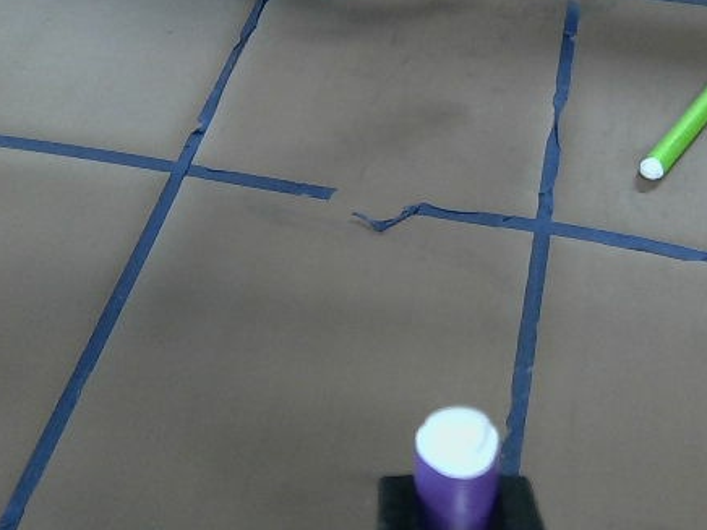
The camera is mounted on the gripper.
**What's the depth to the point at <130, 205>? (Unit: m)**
0.490

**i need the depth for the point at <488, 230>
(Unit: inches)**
18.0

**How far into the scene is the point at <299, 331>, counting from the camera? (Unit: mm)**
431

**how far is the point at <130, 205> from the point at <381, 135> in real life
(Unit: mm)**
170

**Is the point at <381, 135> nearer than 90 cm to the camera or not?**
Yes.

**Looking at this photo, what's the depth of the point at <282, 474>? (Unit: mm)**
388

